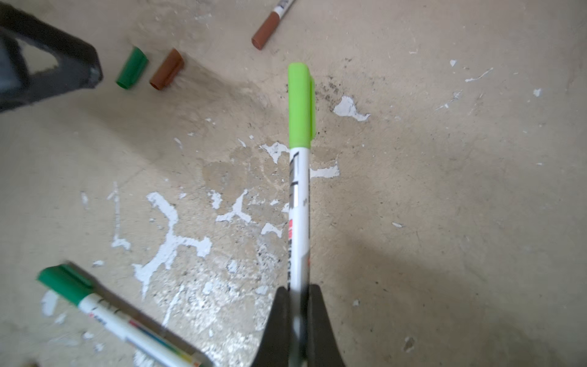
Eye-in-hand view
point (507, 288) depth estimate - 5 inches
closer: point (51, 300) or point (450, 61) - point (51, 300)
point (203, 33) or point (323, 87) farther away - point (203, 33)
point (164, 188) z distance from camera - 7 inches
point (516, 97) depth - 7 inches
